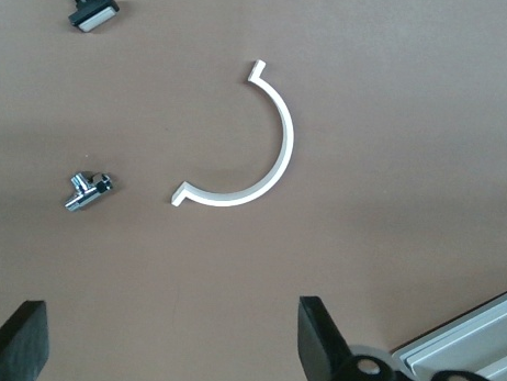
Question: how far is the white curved strip in front of gripper along the direction its pointing
Measure in mm. Tell me briefly.
Answer: It's 333 millimeters.

Question: So if I just push forward from here, do I pass within 30 millimeters of the white curved strip?
Answer: yes

